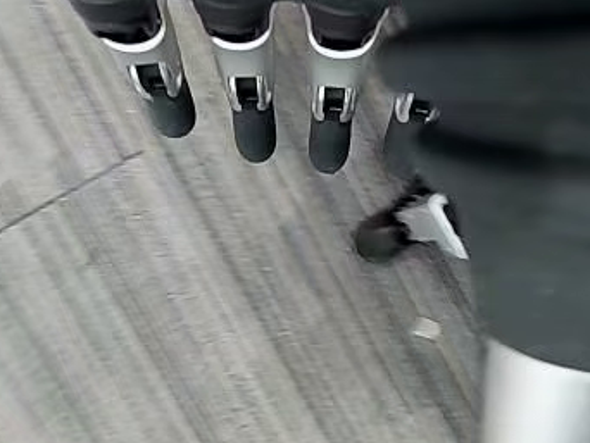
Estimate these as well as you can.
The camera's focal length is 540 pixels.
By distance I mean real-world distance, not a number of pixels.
Please determine how far apart the spot at pixel column 549, row 106 and the spot at pixel column 45, row 319 are. A rough figure will do.
64 cm

How far away does the spot at pixel column 45, row 319 sit from the point where this was shot? A rough figure will do.
61 cm

Does the gap between the lens and the spot at pixel column 11, row 219 exceed 29 cm? Answer yes or no.
Yes

